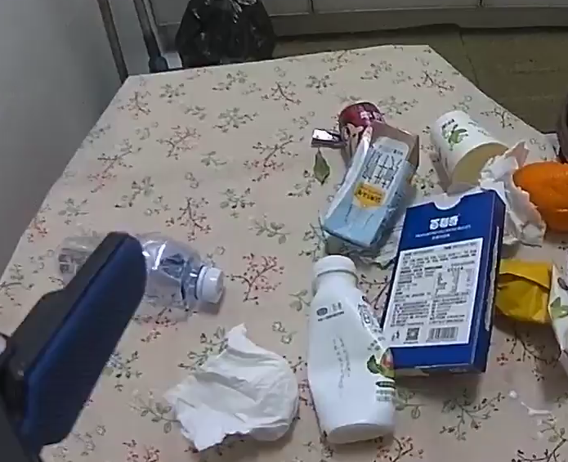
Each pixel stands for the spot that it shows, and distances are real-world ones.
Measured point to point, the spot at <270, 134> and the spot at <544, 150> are thirty-three centimetres apart.
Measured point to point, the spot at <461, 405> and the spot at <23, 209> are sixty-four centimetres apart.
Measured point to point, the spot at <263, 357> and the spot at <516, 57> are ninety-eight centimetres apart.
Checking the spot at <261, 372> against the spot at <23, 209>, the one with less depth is the spot at <261, 372>.
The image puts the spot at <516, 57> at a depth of one hundred three centimetres.
